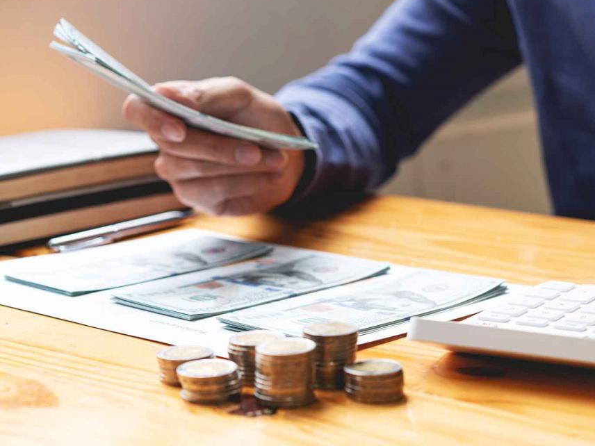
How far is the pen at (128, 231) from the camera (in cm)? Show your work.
Edge pixels: (49, 248), (192, 214)
Actual size across the view ≈ 9.4 cm
Size in the image = √((192 − 49)² + (248 − 214)²) = 147 px
Focal length ≈ 2100 px
Depth = focal length × actual size ÷ size in the image = 2100 × 9.4 ÷ 147 = 134.3 cm
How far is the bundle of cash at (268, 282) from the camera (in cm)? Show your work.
Edge pixels: (115, 301), (389, 267)
Actual size across the view ≈ 15.3 cm
Size in the image = √((389 − 115)² + (301 − 267)²) = 276 px
Depth = focal length × actual size ÷ size in the image = 2100 × 15.3 ÷ 276 = 116.4 cm
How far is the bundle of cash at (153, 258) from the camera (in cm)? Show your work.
Edge pixels: (18, 283), (247, 241)
Actual size across the view ≈ 13.8 cm
Size in the image = √((247 − 18)² + (283 − 241)²) = 233 px
Depth = focal length × actual size ÷ size in the image = 2100 × 13.8 ÷ 233 = 124.4 cm
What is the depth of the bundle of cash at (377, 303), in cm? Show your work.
Edge pixels: (219, 319), (501, 281)
Actual size across the view ≈ 15.1 cm
Size in the image = √((501 − 219)² + (319 − 281)²) = 285 px
Depth = focal length × actual size ÷ size in the image = 2100 × 15.1 ÷ 285 = 111.3 cm
